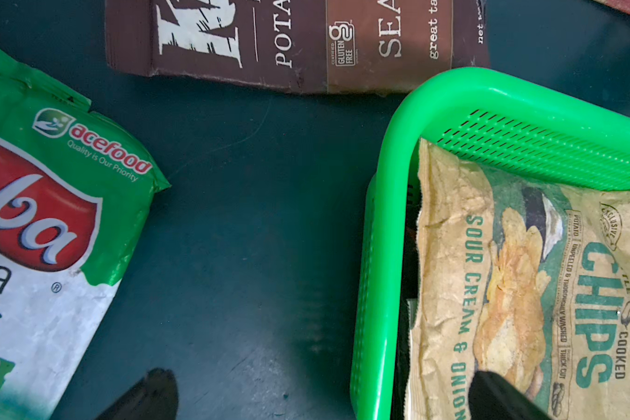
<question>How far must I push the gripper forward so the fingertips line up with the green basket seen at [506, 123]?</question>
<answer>14.7 cm.</answer>
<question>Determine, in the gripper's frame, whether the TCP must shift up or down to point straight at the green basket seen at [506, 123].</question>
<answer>Up.</answer>
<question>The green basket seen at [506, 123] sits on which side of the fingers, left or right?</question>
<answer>Right.</answer>
